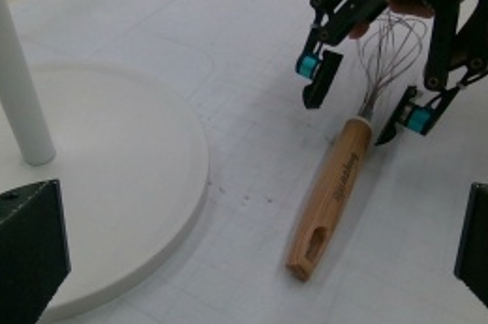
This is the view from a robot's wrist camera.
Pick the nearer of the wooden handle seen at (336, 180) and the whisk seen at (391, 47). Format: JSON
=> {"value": "wooden handle"}
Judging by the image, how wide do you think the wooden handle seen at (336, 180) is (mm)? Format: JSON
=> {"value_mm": 20}
